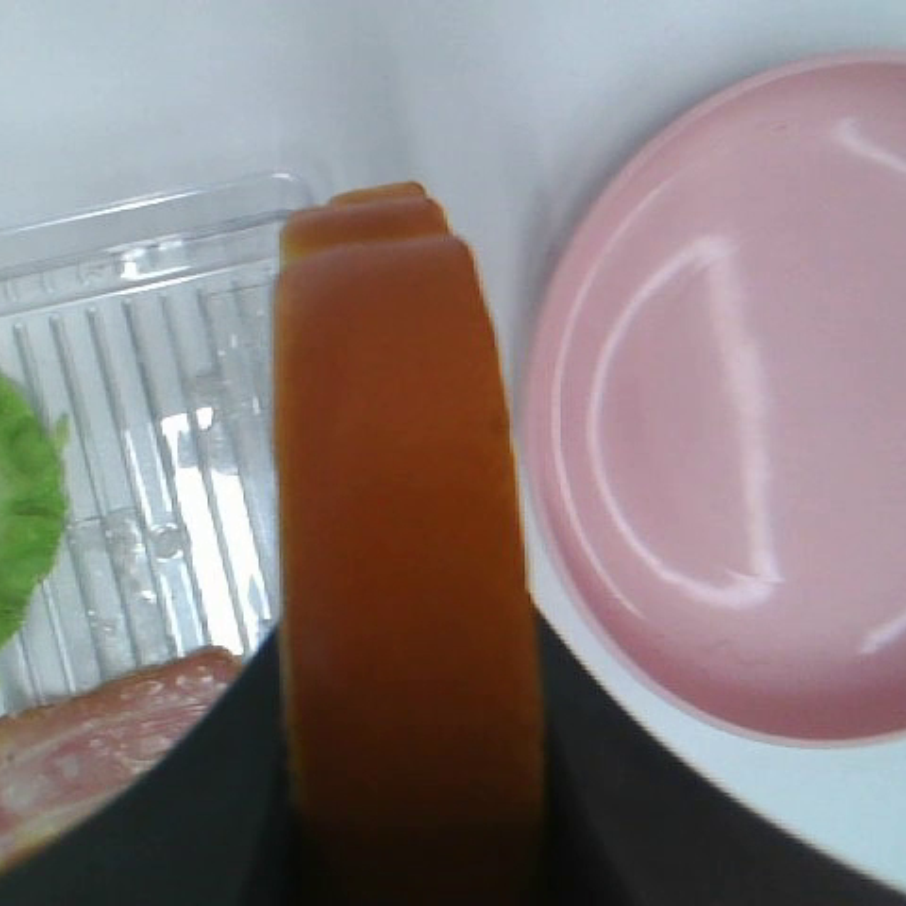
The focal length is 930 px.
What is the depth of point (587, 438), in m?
0.297
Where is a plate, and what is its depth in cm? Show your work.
Location: (771, 387)
Edge pixels: (768, 74), (768, 738)
Span in pixels = 738 - 74 = 664 px
Real span: about 20.2 cm
Distance = focal length * real span / span in pixels = 930 * 20.2 / 664 = 28.3 cm
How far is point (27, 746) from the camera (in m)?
0.281
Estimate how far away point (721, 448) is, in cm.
30.6
